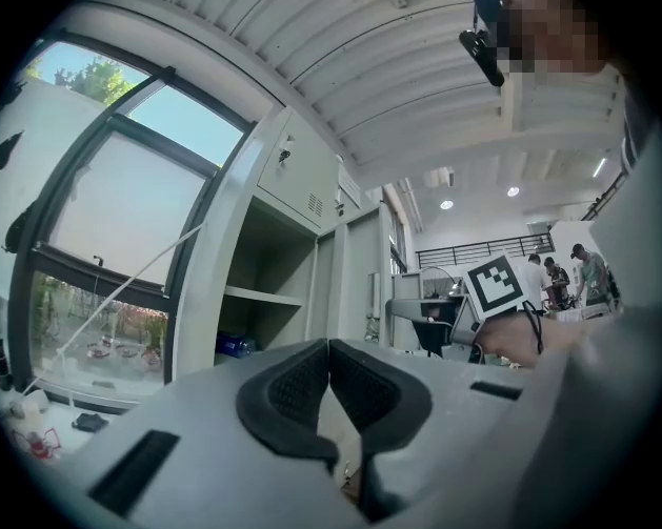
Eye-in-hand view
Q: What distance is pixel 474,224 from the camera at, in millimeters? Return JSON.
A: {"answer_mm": 4753}
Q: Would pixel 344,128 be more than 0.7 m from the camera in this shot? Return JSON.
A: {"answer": true}
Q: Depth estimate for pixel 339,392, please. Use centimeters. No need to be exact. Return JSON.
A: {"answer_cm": 9}
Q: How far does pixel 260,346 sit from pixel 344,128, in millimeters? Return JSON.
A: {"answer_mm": 2024}
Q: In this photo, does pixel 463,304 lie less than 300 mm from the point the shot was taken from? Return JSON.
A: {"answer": true}
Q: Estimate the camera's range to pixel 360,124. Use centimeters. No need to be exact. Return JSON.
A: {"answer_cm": 133}
